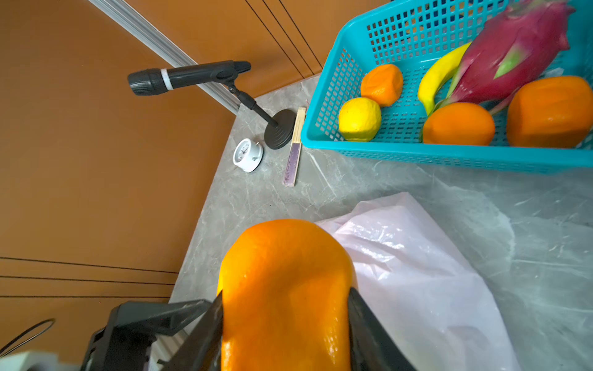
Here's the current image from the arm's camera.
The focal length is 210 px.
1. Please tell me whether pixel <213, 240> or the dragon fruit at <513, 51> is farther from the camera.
pixel <213, 240>
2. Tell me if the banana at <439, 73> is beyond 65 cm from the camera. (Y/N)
N
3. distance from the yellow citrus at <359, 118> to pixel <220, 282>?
about 33.5 cm
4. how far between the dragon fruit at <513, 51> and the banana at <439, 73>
about 10.3 cm
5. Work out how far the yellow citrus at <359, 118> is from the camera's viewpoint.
about 35.3 cm
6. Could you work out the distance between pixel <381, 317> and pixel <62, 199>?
about 72.6 cm
